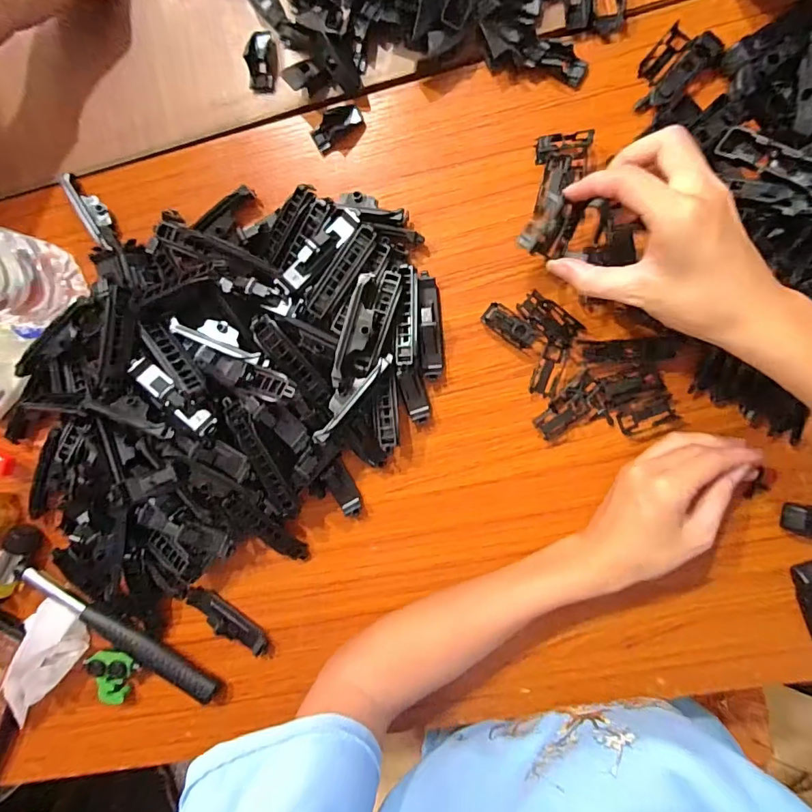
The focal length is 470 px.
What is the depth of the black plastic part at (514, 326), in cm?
35.3
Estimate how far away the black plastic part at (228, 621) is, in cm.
38.6
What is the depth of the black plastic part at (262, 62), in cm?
35.9
